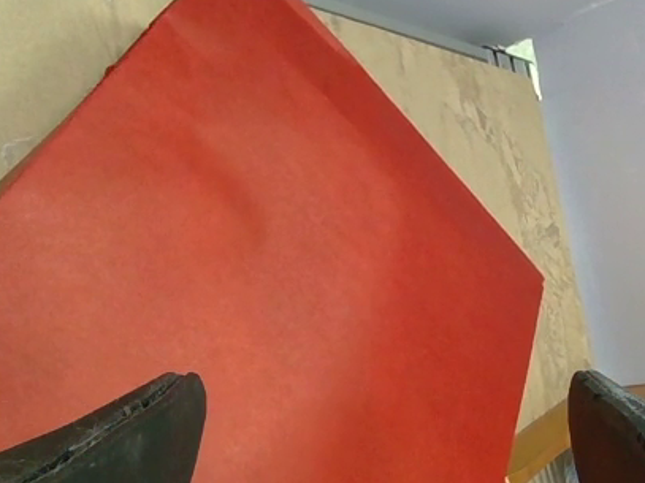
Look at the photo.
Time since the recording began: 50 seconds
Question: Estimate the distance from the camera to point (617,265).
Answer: Estimated at 60.1 centimeters.

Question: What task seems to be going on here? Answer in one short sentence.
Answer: The gripper seems to be picking up or moving a flat red item that looks like paper.

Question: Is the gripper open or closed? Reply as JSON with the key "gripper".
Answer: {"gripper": "open"}

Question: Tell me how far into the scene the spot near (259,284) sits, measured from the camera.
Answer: 27.3 centimeters or so.

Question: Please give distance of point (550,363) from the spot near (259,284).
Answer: 35.3 centimeters

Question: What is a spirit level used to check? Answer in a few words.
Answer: Whether a surface is level or plumb

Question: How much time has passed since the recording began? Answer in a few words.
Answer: 50 seconds

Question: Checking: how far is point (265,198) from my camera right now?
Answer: Approximately 28.7 centimeters.

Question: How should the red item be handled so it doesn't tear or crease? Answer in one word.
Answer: Gently

